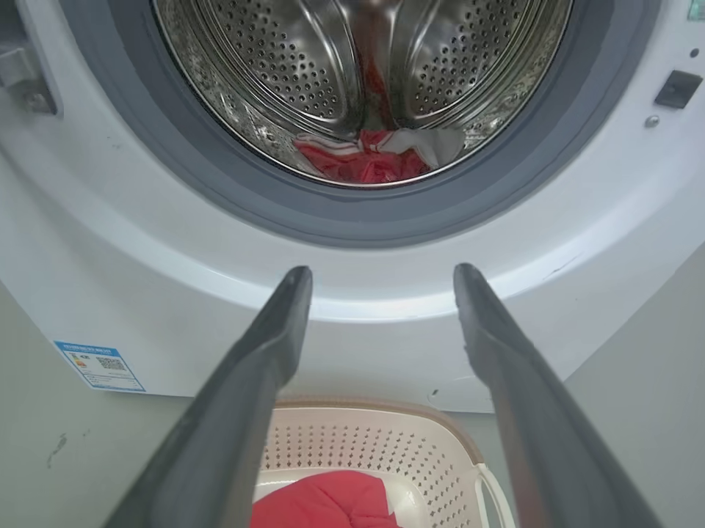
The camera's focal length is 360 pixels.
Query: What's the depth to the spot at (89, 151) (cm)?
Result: Close to 27.3 cm.
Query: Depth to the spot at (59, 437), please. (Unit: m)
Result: 0.489 m, roughly.
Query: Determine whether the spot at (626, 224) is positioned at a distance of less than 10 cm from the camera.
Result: No.
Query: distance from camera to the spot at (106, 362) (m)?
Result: 0.451 m.
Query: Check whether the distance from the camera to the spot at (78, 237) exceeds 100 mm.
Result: Yes.
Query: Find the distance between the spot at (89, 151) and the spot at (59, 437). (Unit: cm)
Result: That's roughly 41.4 cm.
